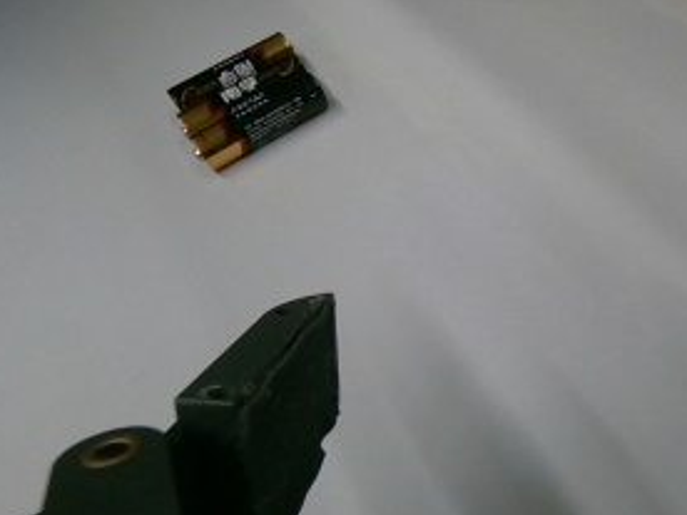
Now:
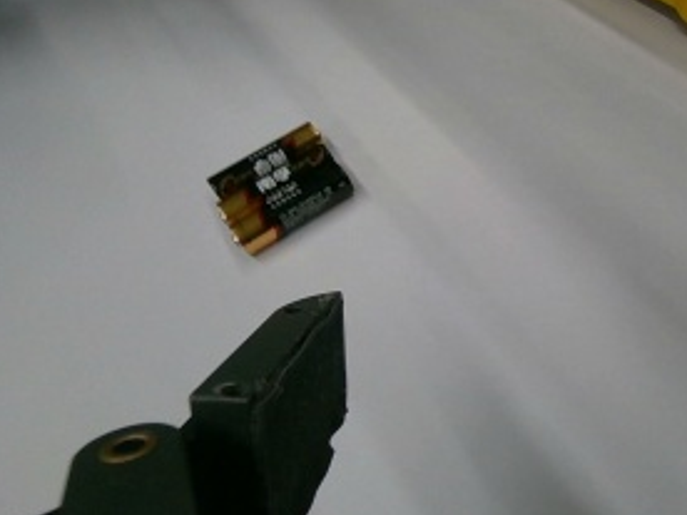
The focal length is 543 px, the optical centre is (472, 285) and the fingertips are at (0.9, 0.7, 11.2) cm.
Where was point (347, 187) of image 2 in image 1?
[319, 99]
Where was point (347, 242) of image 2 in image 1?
[319, 156]
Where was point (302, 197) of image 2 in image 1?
[270, 108]
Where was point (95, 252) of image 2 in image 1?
[46, 170]
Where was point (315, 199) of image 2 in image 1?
[284, 109]
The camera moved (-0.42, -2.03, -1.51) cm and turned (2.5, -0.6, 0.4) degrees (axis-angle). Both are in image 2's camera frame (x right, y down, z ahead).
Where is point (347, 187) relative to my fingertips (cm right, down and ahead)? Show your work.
Same point in image 1: (319, 99)
Lens distortion: small
With the camera's turn undone = (319, 99) rotated by (-2.5, 0.6, -0.4) degrees = (326, 127)
Parallax in y = 127 − 187 = -60 px
Pixels from centre = 127 − 285 = -158 px
Depth = (focal length × move down − pixels from centre × move ahead) / parallax = (543 × (-2.03) − (-158) × (-1.51)) / (-60) = (-1102.29 − 238.58) / (-60) = -1340.87 / (-60) = 22.3 cm
Right of the camera = (x − centre x) × depth / focal length = (347 − 472) × 22.3 / 543 = -5.1 cm
Down from the camera = (y − centre y) × depth / focal length = (187 − 285) × 22.3 / 543 = -4.0 cm
Offset = (right, down, depth) − fingertips = (-5.1, -4.0, 22.3) − (0.9, 0.7, 11.2) = (-6.0, -4.7, 11.1) cm
Between the fingers? no
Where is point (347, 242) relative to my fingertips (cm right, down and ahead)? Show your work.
Same point in image 1: (319, 156)
Lens distortion: small
With the camera's turn undone = (319, 156) rotated by (-2.5, 0.6, -0.4) degrees = (326, 182)
Parallax in y = 182 − 242 = -60 px
Pixels from centre = 182 − 285 = -103 px
Depth = (focal length × move down − pixels from centre × move ahead) / parallax = (543 × (-2.03) − (-103) × (-1.51)) / (-60) = (-1102.29 − 155.53) / (-60) = -1257.82 / (-60) = 21.0 cm
Right of the camera = (x − centre x) × depth / focal length = (347 − 472) × 21.0 / 543 = -4.8 cm
Down from the camera = (y − centre y) × depth / focal length = (242 − 285) × 21.0 / 543 = -1.7 cm
Offset = (right, down, depth) − fingertips = (-4.8, -1.7, 21.0) − (0.9, 0.7, 11.2) = (-5.7, -2.4, 9.8) cm
Between the fingers? no
